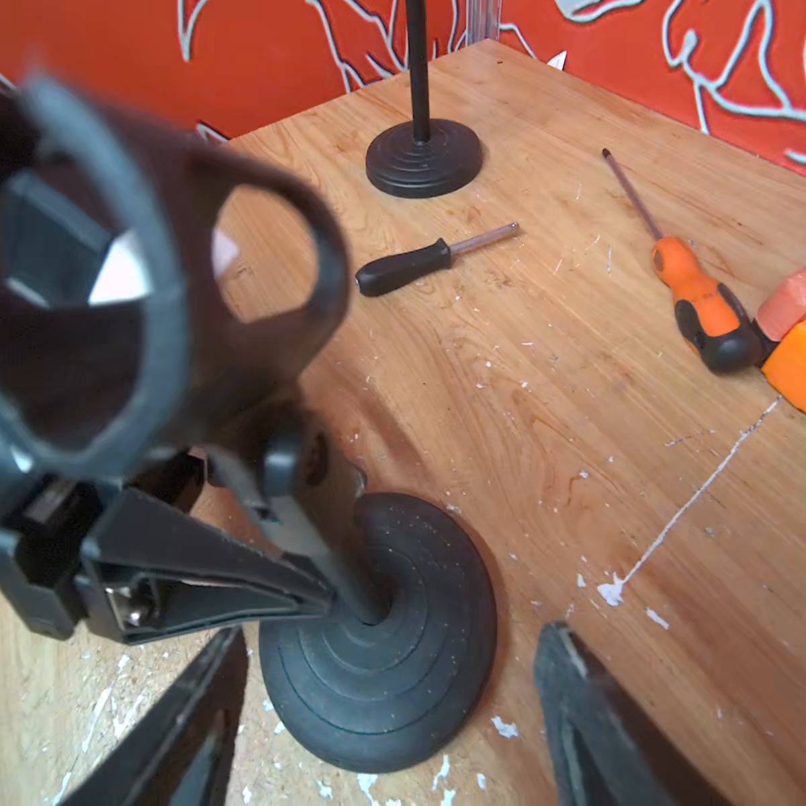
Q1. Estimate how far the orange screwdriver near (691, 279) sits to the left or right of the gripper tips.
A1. Approximately 19.2 centimetres to the right.

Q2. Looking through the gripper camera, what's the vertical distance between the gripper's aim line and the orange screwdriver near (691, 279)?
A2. That's 1.8 centimetres up, gripper frame.

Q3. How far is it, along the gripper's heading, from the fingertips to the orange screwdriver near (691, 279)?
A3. The orange screwdriver near (691, 279) is 23.4 centimetres ahead.

